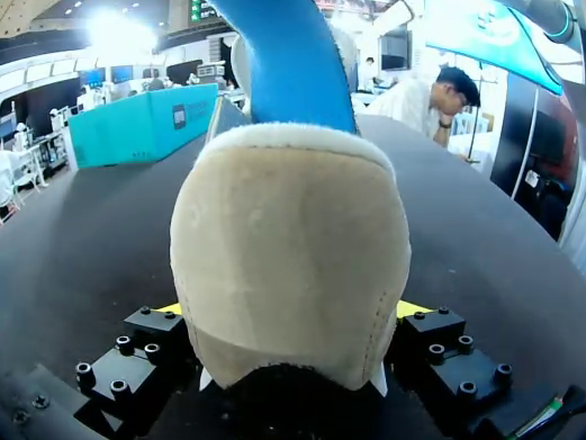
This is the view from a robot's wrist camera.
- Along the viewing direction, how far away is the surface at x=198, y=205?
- about 0.046 m
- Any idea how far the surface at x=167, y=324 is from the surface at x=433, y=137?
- about 1.341 m
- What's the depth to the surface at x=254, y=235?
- about 0.045 m
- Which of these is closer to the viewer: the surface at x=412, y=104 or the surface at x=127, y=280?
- the surface at x=127, y=280
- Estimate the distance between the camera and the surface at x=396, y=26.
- about 3.681 m
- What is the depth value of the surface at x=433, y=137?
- about 1.048 m
